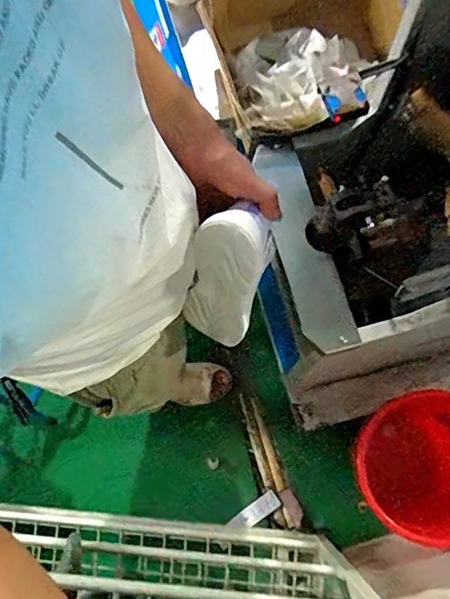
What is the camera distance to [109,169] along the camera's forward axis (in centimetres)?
37.4

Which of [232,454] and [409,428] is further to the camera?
[232,454]

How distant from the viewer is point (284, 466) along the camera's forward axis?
4.661 ft

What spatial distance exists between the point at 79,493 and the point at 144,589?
0.690 metres

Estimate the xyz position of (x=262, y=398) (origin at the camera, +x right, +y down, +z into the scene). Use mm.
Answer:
(116, 311, 1496)

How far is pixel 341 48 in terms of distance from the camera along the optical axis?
0.898m

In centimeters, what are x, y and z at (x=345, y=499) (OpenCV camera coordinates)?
(33.7, 56.0, 133.5)

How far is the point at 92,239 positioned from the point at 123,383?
0.336 m

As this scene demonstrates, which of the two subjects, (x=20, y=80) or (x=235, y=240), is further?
(x=235, y=240)

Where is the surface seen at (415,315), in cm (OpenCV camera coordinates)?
(29.2, 2.4, 73.1)

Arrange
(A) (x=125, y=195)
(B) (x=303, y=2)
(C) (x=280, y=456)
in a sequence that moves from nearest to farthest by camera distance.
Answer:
(A) (x=125, y=195), (B) (x=303, y=2), (C) (x=280, y=456)

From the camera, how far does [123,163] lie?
0.382 meters

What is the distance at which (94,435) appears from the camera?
4.740 feet

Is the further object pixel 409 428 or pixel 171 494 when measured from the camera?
pixel 171 494

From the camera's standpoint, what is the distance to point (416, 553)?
1.163 metres

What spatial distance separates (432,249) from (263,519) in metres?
0.962

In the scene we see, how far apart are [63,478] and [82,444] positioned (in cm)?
11.6

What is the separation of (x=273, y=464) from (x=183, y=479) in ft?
0.898

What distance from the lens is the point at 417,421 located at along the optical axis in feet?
4.024

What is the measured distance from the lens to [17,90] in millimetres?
262

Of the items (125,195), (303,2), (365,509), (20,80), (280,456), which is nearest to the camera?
(20,80)

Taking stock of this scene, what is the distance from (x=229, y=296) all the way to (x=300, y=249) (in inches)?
9.02

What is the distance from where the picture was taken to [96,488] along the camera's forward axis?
53.66 inches
